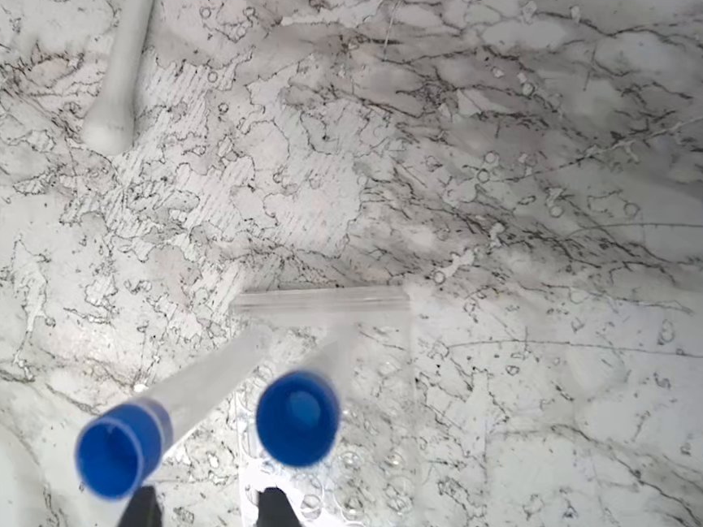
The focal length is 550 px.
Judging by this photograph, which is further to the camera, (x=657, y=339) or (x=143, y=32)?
(x=657, y=339)

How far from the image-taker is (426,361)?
0.273 meters

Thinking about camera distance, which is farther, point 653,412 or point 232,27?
point 653,412

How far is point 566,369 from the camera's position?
0.276 m

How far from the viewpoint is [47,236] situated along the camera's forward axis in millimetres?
260

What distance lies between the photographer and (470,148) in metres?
0.267

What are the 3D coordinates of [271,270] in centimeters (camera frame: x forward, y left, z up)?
(26.7, 4.1, -0.3)

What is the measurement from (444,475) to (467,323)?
66 millimetres

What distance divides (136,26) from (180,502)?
0.735 feet

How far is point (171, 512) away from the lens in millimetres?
273

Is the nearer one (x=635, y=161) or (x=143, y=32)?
(x=143, y=32)

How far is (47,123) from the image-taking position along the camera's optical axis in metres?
0.256

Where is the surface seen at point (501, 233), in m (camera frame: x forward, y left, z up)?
(0.270, -0.062, 0.014)

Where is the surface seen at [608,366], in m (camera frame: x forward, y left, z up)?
(0.276, -0.104, -0.039)

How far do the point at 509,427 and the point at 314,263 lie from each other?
0.108 metres

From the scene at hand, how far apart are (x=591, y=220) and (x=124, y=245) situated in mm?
216

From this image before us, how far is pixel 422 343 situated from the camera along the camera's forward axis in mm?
272

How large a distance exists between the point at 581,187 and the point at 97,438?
22.8 centimetres

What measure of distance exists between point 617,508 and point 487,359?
76 mm

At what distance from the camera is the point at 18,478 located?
0.881 ft

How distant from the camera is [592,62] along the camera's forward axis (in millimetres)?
267
